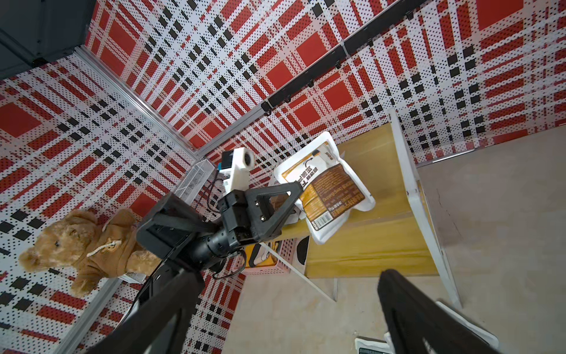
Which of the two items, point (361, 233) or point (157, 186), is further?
point (157, 186)

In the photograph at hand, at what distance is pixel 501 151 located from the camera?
0.551 meters

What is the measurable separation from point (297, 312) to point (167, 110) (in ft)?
2.728

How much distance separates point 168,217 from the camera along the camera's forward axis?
27.1 cm

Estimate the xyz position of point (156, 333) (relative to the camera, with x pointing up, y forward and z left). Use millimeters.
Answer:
(-56, 74, 48)

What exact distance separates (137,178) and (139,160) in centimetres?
6.4

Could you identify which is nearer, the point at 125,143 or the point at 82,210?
the point at 82,210

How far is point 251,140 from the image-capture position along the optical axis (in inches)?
31.63

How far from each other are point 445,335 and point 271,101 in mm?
624

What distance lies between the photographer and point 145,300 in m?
0.290

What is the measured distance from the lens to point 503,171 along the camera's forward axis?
51.7 centimetres

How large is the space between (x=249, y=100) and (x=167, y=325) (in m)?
0.663

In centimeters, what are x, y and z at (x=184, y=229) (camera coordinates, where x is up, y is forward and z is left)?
(-7.2, 27.7, 14.1)

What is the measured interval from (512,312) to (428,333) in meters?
0.513

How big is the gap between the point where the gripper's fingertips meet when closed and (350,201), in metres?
0.176

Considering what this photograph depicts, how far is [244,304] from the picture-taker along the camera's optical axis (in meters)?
0.779

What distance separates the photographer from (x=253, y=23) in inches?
20.56

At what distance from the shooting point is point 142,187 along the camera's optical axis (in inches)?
28.13

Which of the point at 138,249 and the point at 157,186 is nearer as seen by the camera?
the point at 138,249

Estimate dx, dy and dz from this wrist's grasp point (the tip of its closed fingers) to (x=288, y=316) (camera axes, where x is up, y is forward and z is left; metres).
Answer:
(-0.375, 0.540, -0.012)

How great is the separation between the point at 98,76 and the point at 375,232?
1009 millimetres

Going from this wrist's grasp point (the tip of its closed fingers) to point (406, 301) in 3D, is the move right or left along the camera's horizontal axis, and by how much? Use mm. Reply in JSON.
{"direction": "right", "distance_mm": 49}

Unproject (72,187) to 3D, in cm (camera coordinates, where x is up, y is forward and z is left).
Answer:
(-3.6, 57.8, 62.2)

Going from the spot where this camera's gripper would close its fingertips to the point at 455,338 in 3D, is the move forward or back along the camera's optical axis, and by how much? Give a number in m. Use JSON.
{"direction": "back", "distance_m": 0.036}

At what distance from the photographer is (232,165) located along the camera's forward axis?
0.320 metres

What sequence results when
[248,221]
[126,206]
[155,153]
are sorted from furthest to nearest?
1. [155,153]
2. [126,206]
3. [248,221]

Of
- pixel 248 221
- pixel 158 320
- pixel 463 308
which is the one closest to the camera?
pixel 158 320
